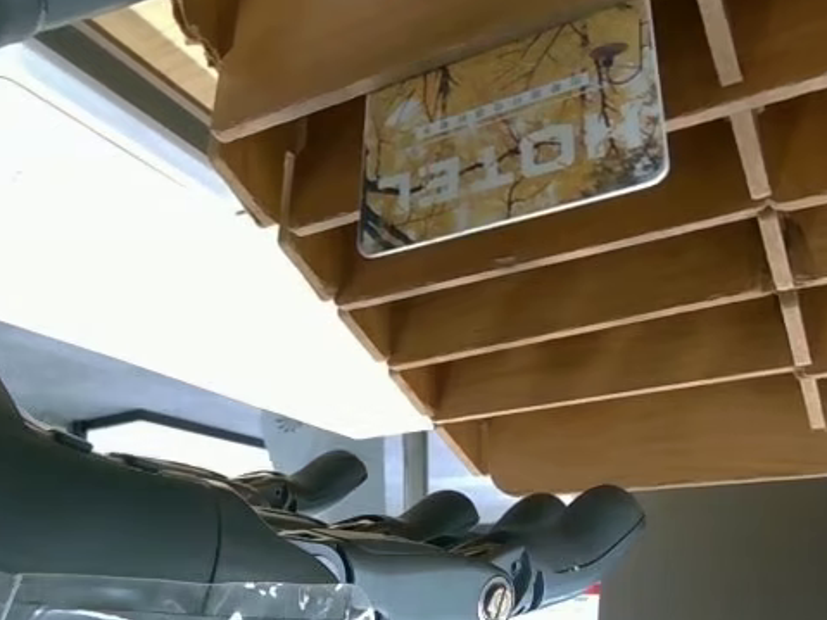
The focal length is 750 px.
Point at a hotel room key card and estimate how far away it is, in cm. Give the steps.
Pixel: (515, 123)
Endpoints: (361, 165), (658, 88)
Apparent size = sqrt((658 - 361)**2 + (165 - 88)**2) = 307 px
True size ~ 5.3 cm
Distance from the camera = focal length * true size / apparent size = 750 * 5.3 / 307 = 12.9 cm
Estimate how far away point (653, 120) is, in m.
0.108
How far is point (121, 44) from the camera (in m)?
0.240
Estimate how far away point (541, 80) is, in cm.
12.1
